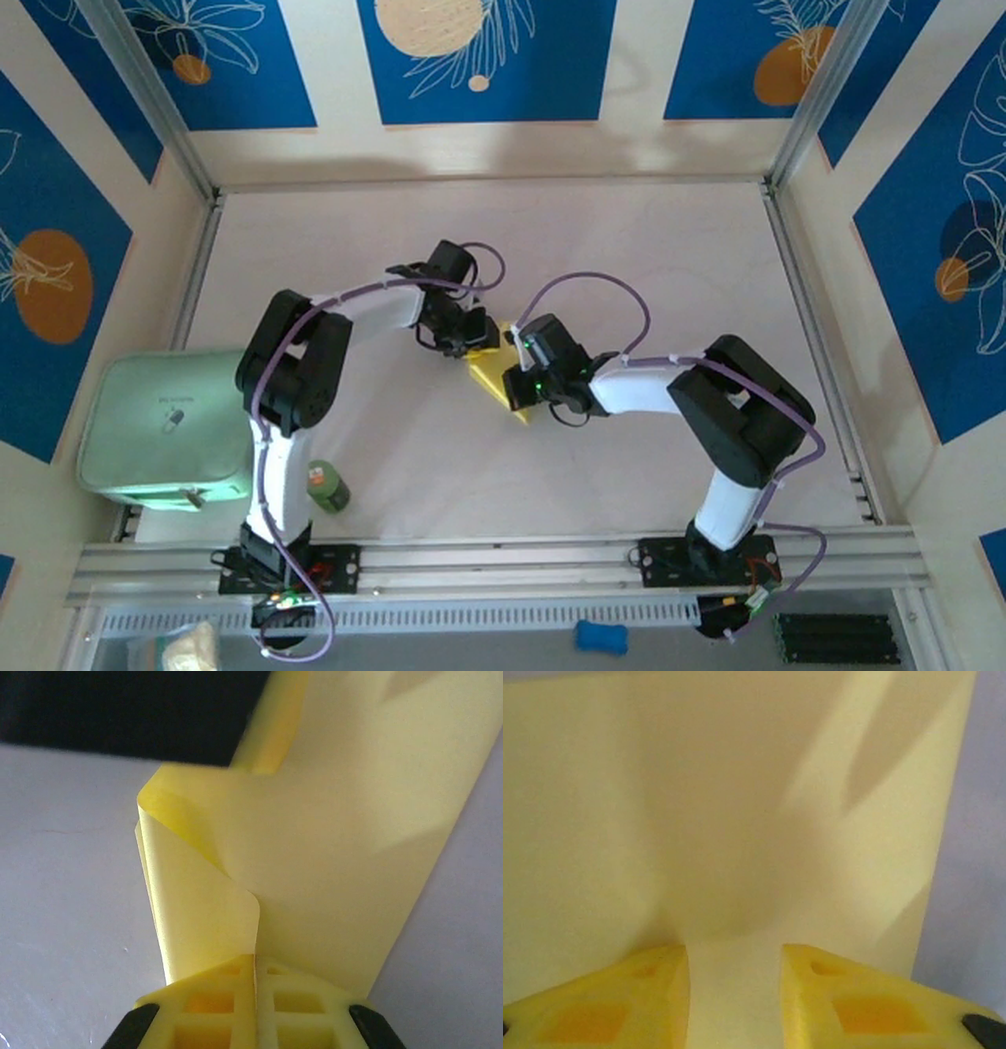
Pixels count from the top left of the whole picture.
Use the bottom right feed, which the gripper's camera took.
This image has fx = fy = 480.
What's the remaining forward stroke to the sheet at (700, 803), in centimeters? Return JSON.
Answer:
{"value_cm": 0.6}
